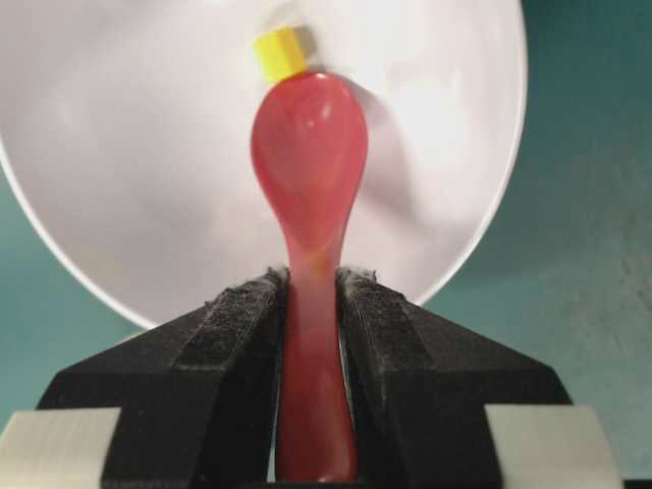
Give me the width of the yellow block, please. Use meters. ~0.013 m
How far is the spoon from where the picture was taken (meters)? ~0.187 m
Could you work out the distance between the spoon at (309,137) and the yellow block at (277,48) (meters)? ~0.036 m
